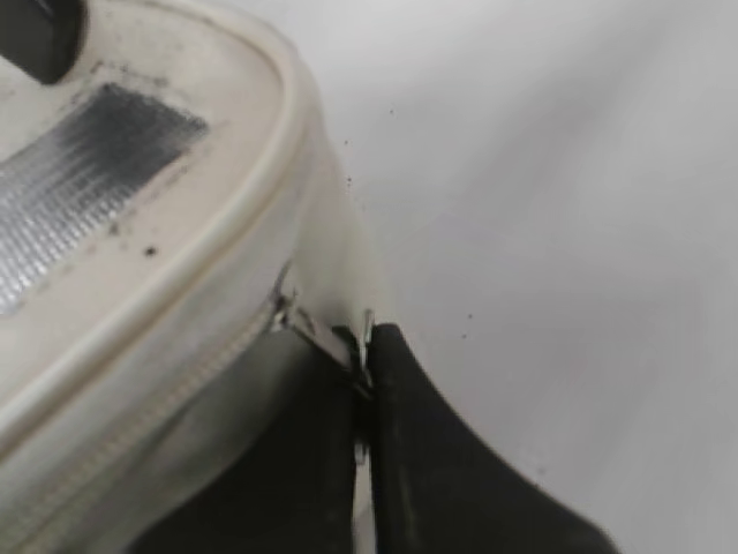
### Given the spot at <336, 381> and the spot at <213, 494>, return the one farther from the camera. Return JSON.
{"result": "spot at <336, 381>"}

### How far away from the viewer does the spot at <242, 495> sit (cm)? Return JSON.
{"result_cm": 6.5}

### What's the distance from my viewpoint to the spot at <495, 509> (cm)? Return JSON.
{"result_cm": 6.1}

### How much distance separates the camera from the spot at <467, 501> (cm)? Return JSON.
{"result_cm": 6.3}

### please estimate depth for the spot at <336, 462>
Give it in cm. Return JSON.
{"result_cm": 7.3}

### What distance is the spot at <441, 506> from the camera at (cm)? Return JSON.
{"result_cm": 6.2}

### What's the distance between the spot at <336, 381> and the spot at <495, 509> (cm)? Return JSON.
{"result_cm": 3.8}

